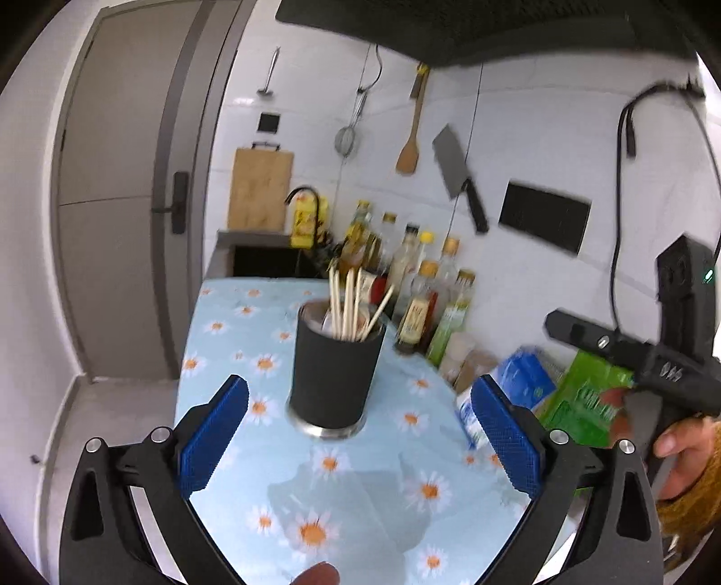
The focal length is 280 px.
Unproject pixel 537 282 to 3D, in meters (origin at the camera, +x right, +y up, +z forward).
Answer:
(0.295, 0.031, 0.402)

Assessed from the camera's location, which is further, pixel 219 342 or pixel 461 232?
pixel 461 232

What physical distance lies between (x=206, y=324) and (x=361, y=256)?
470 millimetres

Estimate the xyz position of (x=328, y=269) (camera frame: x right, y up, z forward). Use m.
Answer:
(-0.123, 0.115, 0.989)

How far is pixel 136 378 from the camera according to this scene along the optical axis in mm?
1209

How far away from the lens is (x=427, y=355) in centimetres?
57.1

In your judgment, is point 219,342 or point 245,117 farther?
point 245,117

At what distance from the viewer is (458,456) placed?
1.141 feet

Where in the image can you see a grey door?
(117, 203)

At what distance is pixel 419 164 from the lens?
2.238 ft

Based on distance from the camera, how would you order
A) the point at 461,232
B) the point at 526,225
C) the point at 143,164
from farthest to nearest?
the point at 143,164, the point at 461,232, the point at 526,225

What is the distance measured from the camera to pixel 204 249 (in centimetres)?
111.3

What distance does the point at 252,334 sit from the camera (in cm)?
53.7

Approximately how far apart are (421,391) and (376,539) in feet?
0.956

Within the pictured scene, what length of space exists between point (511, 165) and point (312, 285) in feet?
2.067

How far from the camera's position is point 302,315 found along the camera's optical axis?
0.325 meters

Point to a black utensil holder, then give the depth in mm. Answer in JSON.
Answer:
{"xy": [335, 374], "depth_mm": 307}

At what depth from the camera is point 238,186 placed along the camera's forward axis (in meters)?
1.035

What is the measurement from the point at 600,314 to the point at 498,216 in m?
0.267

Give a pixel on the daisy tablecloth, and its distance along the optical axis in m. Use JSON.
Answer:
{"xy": [343, 495], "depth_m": 0.269}
